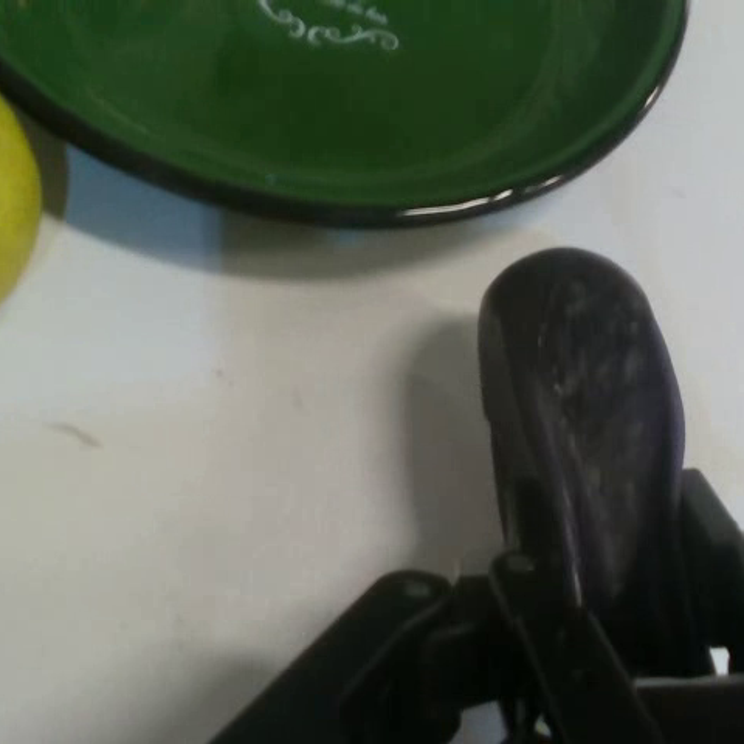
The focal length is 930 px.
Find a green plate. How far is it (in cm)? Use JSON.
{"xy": [351, 112], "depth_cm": 26.9}
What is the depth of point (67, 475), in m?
0.214
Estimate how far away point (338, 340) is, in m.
0.245
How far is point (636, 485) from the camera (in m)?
0.169
